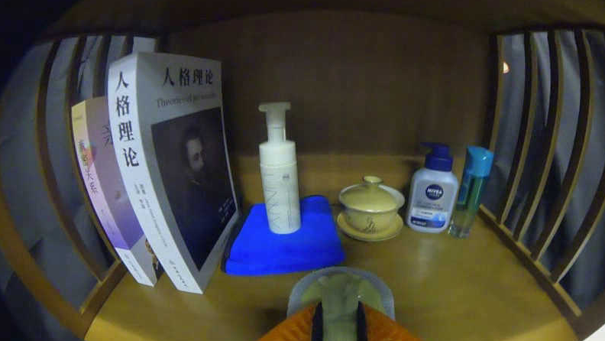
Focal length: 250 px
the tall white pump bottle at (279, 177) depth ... 11.0 inches.
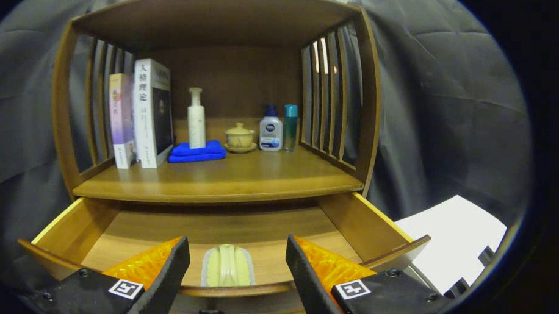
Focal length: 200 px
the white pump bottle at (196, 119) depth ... 17.9 inches.
